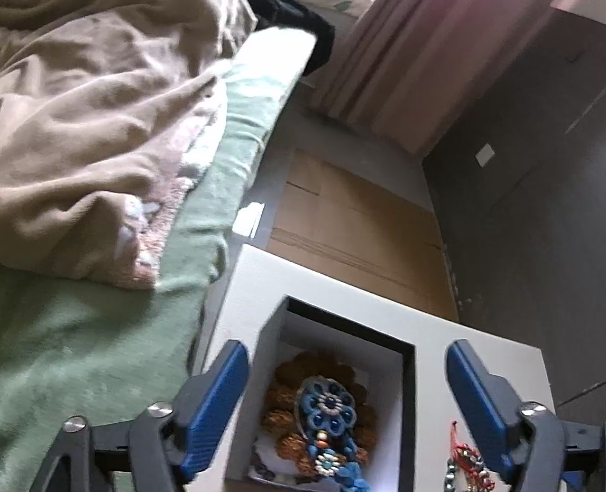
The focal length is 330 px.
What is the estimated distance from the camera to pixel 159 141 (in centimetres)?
28.8

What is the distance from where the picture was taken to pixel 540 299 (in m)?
0.703

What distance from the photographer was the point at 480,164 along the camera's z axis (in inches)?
45.70

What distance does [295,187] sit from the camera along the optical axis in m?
1.094

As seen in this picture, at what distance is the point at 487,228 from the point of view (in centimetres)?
101.5

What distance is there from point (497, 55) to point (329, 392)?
61.02 inches

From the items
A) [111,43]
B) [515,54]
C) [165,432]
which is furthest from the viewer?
[515,54]

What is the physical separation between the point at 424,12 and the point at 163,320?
4.688ft

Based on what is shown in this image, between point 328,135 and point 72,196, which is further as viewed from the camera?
point 328,135

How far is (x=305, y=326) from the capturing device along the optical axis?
212 millimetres

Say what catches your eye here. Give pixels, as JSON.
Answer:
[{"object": "brown bead bracelet", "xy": [285, 419]}, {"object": "bed", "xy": [52, 324]}]

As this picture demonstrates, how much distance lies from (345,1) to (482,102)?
794mm

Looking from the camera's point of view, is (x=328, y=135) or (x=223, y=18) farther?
(x=328, y=135)

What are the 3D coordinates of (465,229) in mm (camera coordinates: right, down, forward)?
(614, -68, 1127)

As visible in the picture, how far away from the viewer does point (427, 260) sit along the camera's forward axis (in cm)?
113.4

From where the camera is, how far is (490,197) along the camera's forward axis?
41.04 inches

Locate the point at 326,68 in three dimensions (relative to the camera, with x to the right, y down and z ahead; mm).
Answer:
(81, -795, 1302)

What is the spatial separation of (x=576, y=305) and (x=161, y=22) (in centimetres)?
100.6
